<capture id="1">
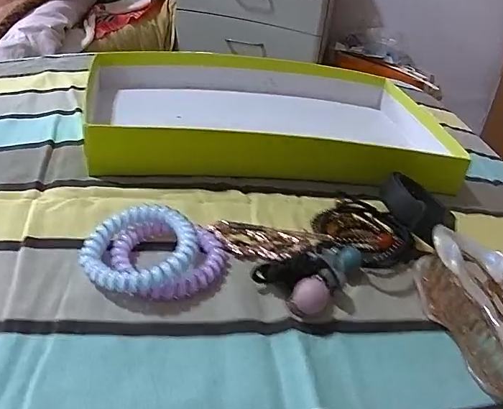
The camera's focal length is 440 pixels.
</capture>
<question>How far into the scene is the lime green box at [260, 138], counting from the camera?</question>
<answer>Maybe 26.0 centimetres.</answer>
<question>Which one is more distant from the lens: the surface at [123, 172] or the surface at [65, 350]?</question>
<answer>The surface at [123, 172], by depth.</answer>
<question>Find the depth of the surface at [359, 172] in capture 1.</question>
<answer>Somewhere near 29.4 centimetres.</answer>
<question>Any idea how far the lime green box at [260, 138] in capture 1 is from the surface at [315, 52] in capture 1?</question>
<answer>91.7 centimetres</answer>
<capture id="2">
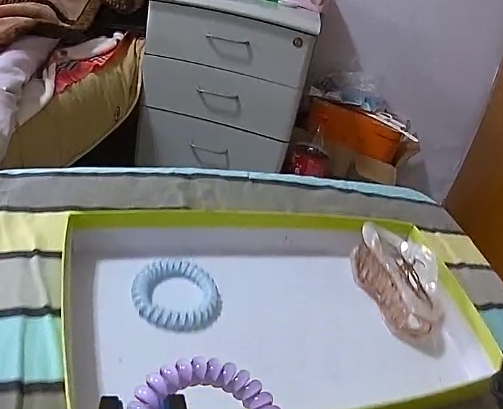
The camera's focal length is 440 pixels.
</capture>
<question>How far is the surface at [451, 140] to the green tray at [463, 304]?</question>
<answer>Just about 130.9 centimetres.</answer>
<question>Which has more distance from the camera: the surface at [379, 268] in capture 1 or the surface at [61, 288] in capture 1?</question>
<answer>The surface at [379, 268] in capture 1 is the farther one.</answer>
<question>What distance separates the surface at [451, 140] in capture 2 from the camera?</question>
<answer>About 144.8 centimetres from the camera.</answer>
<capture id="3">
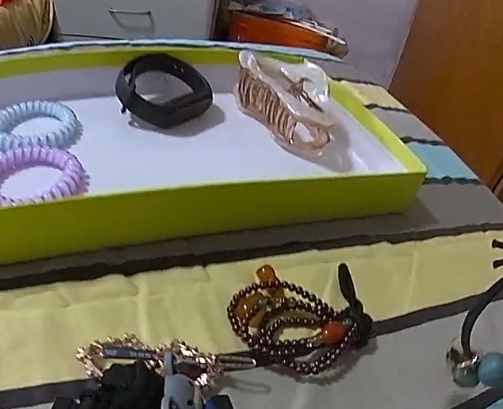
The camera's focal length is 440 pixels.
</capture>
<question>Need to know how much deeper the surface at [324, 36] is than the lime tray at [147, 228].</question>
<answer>105.2 centimetres behind.</answer>
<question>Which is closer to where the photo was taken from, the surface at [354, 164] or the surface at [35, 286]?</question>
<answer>The surface at [35, 286], I think.</answer>
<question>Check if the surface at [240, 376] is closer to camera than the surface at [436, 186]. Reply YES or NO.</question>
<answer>YES.</answer>
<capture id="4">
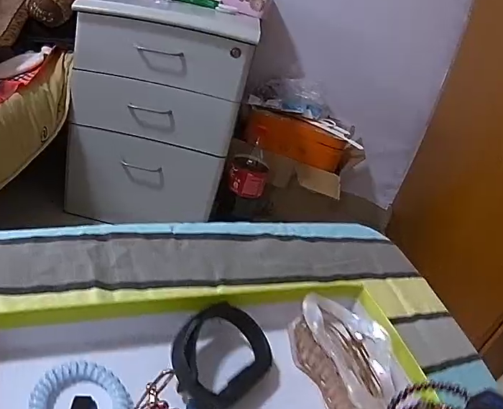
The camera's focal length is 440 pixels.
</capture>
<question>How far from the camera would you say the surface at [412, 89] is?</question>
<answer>Depth: 137.7 centimetres.</answer>
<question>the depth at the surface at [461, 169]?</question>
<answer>Close to 110.2 centimetres.</answer>
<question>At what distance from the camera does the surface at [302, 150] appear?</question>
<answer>Around 124.7 centimetres.</answer>
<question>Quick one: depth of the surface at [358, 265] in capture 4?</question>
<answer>Somewhere near 40.0 centimetres.</answer>
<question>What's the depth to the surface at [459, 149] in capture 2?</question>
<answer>It's 145.7 centimetres away.</answer>
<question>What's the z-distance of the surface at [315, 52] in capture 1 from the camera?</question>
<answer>The surface at [315, 52] in capture 1 sits about 108.9 centimetres away.</answer>
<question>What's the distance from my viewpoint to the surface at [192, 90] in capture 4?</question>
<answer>94.8 centimetres from the camera.</answer>
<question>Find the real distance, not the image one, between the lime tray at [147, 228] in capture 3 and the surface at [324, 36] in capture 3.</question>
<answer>My estimate is 120.0 centimetres.</answer>
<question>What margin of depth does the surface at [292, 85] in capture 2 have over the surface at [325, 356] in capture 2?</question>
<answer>The surface at [292, 85] in capture 2 is farther by 75.1 centimetres.</answer>
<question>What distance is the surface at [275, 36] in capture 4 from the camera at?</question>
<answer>I'd say 131.7 centimetres.</answer>
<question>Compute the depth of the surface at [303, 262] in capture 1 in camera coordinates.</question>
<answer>20.0 centimetres or so.</answer>
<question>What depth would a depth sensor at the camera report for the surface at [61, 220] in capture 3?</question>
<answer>It's roughly 15.9 centimetres from the lens.</answer>
